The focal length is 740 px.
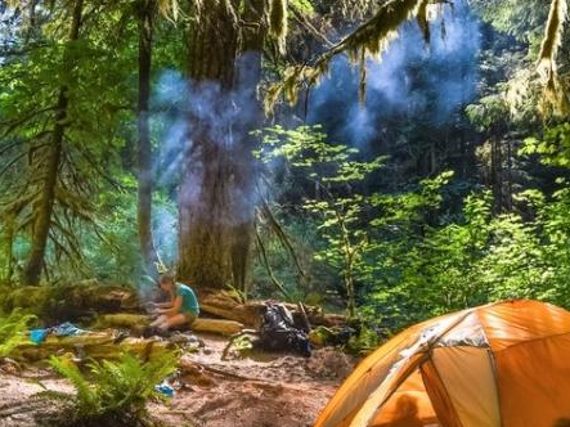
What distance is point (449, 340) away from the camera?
5.45 metres

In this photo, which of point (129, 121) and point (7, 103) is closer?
point (7, 103)

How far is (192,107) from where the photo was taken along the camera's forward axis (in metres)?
13.0

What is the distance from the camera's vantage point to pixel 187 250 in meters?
12.6

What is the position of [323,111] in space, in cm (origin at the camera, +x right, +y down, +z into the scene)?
(139, -349, 2615)

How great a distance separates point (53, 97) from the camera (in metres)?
13.1

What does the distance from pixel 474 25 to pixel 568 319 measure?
792 inches

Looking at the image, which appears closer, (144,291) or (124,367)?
(124,367)

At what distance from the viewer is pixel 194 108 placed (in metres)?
13.0

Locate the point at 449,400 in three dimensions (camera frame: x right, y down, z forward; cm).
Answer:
(118, 134, 510)

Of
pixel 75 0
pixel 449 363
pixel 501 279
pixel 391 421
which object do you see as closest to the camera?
pixel 449 363

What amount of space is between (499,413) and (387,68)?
21.0 metres

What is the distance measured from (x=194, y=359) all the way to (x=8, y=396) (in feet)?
9.32

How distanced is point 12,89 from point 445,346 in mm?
10869

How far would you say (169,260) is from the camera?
18462mm

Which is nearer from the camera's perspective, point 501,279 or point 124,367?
point 124,367

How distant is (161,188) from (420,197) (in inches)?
347

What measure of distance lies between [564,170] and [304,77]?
19283mm

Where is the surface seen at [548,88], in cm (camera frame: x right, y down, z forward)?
(200, -94, 560)

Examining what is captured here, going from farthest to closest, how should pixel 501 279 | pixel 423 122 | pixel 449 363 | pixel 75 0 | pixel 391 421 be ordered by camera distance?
1. pixel 423 122
2. pixel 75 0
3. pixel 501 279
4. pixel 391 421
5. pixel 449 363

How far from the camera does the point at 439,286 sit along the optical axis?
450 inches

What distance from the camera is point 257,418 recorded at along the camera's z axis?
7.42 m

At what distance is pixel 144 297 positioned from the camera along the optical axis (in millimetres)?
11876
